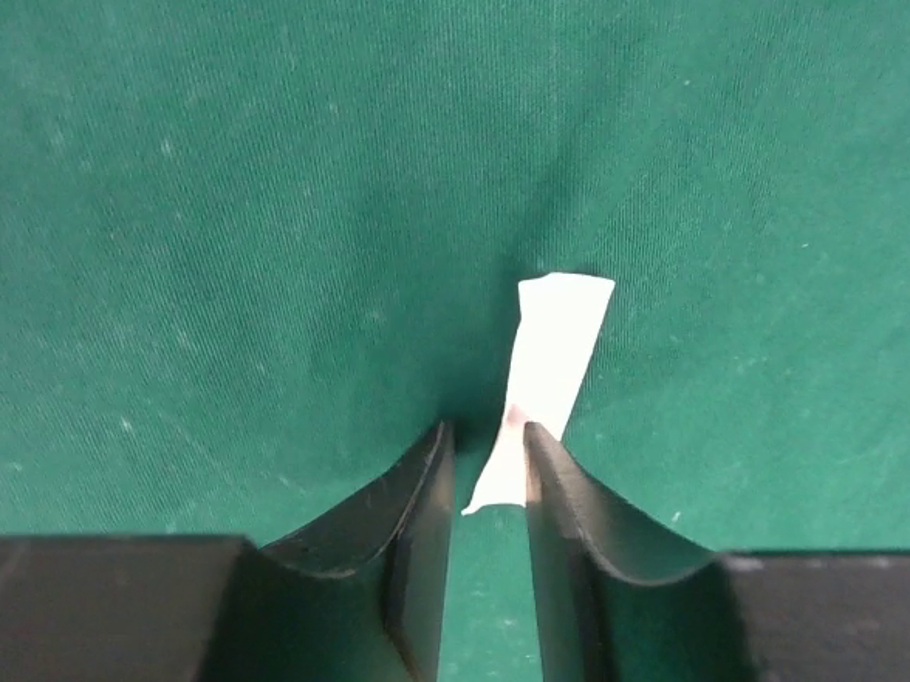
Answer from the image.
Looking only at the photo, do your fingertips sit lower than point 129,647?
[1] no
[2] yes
[1]
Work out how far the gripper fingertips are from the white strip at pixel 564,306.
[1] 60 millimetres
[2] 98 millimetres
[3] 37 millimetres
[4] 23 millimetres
[3]
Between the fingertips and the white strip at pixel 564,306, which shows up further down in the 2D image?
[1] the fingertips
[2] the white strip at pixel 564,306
[1]
